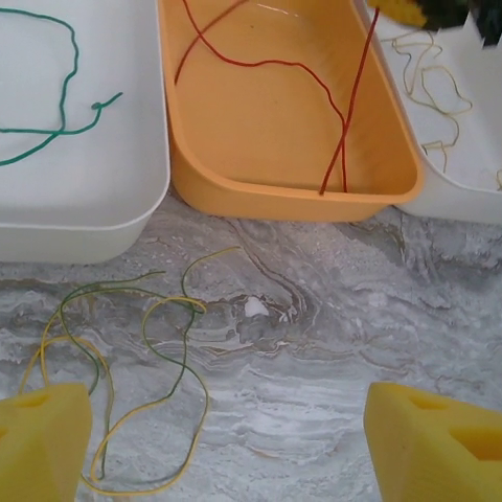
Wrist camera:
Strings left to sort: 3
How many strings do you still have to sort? I still have 3 strings to sort.
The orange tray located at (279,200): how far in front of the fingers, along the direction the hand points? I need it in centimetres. About 24.5 cm
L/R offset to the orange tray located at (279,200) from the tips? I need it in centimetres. Right 4.2 cm
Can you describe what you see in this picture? I see an orange container between two white ones, with coloured strings lying in them and more green and yellow strings on a grey surface, and yellow gripper fingers at the bottom edges.
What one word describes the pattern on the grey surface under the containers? Marbled
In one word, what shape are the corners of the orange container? Rounded
